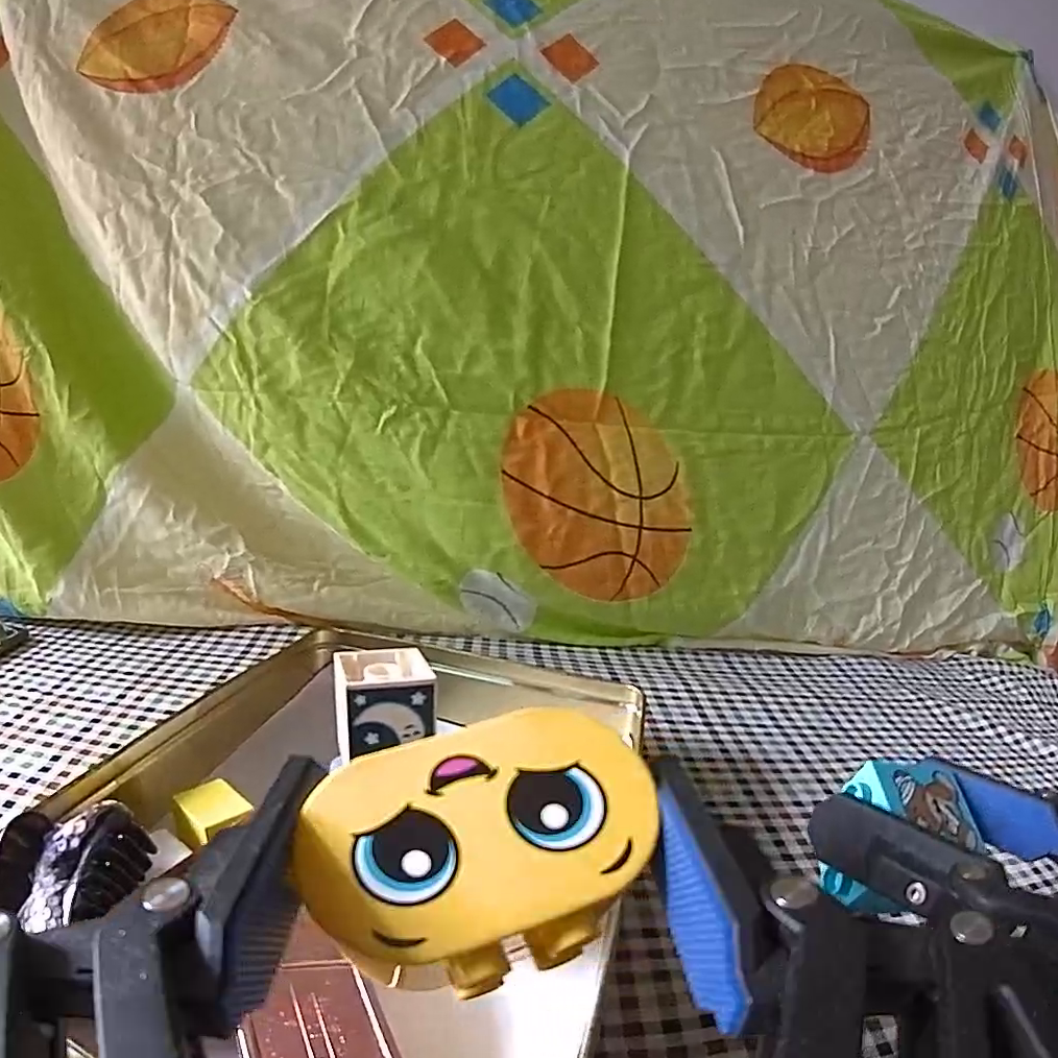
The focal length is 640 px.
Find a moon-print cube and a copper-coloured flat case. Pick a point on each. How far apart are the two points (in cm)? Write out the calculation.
Moon-print cube: pixel (385, 704), depth ≈ 20.3 cm
Copper-coloured flat case: pixel (320, 1040), depth ≈ 13.9 cm
Offset across the image ≈ 8.6 cm
Depth offset = 20.3 − 13.9 = 6.4 cm
Distance = √(offset across the image² + depth offset²) = √(8.6² + 6.4²) = 10.7 cm
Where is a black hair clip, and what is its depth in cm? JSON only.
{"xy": [80, 857], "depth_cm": 15.9}
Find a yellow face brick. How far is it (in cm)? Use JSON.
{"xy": [479, 848], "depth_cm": 9.5}
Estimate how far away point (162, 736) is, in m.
0.245
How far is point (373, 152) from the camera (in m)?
0.365
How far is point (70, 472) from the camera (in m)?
0.419
